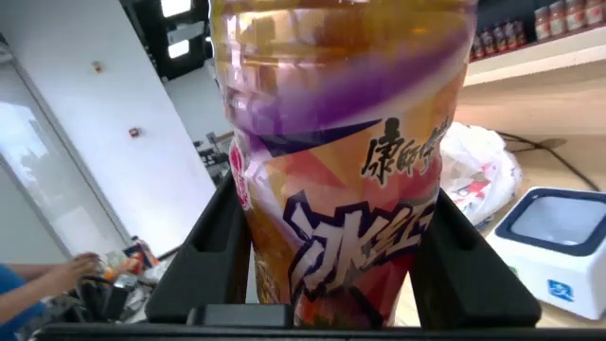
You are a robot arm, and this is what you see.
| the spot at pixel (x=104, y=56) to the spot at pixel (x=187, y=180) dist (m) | 1.18 |
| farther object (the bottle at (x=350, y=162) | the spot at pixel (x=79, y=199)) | spot at pixel (x=79, y=199) |
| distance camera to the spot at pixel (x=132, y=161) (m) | 2.57 |
